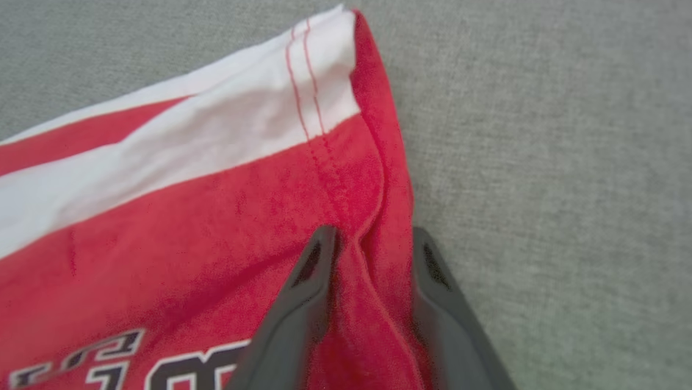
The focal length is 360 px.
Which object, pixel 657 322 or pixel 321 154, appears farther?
pixel 321 154

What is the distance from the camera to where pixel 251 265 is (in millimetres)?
102

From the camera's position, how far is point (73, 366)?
0.327 ft

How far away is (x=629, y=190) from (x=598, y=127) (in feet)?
0.065

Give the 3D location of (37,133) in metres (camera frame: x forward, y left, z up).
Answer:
(0.141, 0.115, 0.023)

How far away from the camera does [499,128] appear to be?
0.102m

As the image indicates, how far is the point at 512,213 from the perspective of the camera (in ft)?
0.298

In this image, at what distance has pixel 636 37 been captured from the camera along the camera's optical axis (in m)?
0.106

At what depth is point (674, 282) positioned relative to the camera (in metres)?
0.076

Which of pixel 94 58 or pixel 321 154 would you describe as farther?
pixel 94 58

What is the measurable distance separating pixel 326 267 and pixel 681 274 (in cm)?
8.5

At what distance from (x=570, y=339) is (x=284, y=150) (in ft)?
0.304

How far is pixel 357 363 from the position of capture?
86 millimetres

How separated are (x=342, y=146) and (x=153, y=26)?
104 mm

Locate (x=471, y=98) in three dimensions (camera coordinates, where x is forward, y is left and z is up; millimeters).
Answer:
(108, -38, 29)

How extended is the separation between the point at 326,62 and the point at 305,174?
3.5 cm

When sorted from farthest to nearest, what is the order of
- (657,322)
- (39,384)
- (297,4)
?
(297,4)
(39,384)
(657,322)

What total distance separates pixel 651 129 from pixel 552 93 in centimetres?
2.8

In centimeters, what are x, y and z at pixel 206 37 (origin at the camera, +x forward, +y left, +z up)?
(14.5, 5.3, 6.0)

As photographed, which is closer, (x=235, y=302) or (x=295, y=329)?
(x=295, y=329)

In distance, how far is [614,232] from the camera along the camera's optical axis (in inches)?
3.28

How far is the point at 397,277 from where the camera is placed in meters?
0.092

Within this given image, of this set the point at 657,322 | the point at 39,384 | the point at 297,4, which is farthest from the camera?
the point at 297,4
